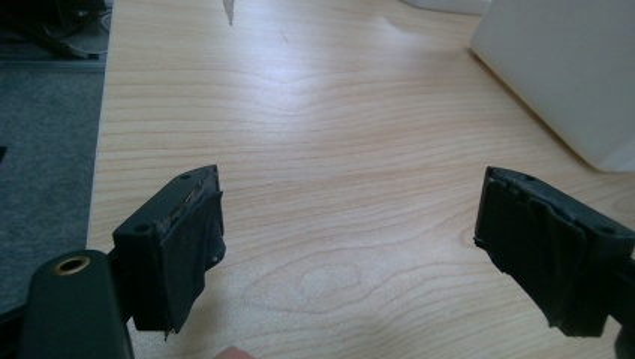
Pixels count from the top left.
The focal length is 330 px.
Query: Guess how far the floor at pixel (45, 127) is from the lens. [inches] No need to be exact.
Result: 34
Query: Length of the straight line joining the floor at pixel (45, 127) and the point at (282, 250) in inches? No need to be exact.
Result: 41
Query: Quick sanity check: the point at (138, 163) more than 2.3 inches out from the camera?
Result: Yes.
Query: So how far away from us is the point at (282, 250) in this picture in inches? No need to be exact.
Result: 5
Query: Which has the larger depth value, the point at (474, 290) or the point at (153, 50)?
Result: point at (153, 50)
Query: What's the z-distance of the point at (397, 281) from the camera in inches? No need to be exact.
Result: 5
Query: What depth does the camera see the point at (405, 169) at in inches? No need to be exact.
Result: 7
